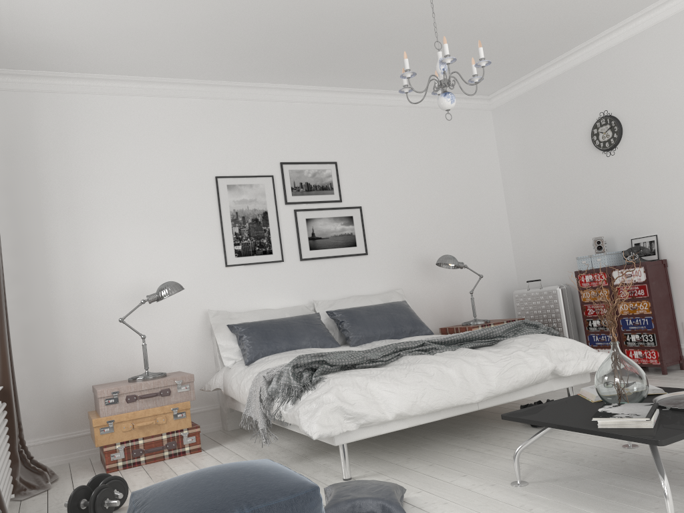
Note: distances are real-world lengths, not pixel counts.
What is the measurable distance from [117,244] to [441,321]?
323 cm

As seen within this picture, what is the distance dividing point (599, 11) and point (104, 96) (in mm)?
4156

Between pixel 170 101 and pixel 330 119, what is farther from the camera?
pixel 330 119

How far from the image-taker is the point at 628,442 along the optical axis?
304 centimetres

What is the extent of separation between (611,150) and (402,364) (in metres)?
3.29

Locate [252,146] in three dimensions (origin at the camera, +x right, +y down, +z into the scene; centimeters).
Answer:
(-83, -101, 545)

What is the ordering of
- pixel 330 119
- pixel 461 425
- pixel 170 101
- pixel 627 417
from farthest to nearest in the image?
pixel 330 119 > pixel 170 101 > pixel 461 425 > pixel 627 417

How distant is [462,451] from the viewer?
336 cm

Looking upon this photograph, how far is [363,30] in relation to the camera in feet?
15.3

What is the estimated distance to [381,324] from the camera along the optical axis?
5038 mm

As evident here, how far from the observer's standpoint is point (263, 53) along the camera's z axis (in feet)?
15.9

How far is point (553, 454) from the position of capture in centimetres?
307

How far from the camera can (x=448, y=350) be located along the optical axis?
380cm

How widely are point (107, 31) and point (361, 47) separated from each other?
199 cm

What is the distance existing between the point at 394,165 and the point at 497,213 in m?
1.39

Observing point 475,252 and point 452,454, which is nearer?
point 452,454

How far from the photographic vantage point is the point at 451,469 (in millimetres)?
3057

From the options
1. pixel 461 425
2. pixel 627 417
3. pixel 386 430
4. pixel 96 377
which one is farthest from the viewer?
pixel 96 377

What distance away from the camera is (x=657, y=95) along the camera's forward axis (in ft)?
16.4

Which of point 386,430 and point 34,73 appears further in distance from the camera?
point 34,73

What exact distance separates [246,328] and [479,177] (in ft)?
10.9

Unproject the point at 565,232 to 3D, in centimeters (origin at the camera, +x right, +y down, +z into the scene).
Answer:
(226, -24, 600)

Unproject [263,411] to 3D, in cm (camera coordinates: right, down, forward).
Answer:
(-46, 90, 346)
